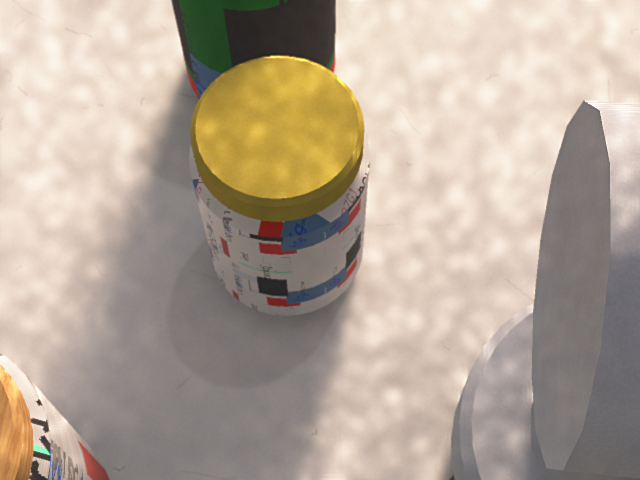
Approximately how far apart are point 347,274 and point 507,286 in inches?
2.77

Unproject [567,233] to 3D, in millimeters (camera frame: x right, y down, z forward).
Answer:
(61, -2, 254)

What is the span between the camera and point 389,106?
46.4 cm

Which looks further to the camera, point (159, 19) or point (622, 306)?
point (159, 19)

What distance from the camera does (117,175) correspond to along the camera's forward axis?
0.451 meters

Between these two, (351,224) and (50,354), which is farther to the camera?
(50,354)

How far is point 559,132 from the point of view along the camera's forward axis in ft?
1.503

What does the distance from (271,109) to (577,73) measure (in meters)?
0.187

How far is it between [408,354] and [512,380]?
54 mm

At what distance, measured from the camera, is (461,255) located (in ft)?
1.422

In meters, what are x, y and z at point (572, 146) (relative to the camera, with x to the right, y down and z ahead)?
(0.064, -0.024, 0.259)

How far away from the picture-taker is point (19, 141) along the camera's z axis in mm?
458

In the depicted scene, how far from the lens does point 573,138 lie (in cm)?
25.8

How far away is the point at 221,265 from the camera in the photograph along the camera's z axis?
0.398 meters

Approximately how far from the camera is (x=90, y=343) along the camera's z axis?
0.418 meters

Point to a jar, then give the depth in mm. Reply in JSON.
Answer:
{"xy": [281, 182], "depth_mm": 334}

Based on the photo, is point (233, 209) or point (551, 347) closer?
point (551, 347)

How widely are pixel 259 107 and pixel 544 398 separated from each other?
142 millimetres
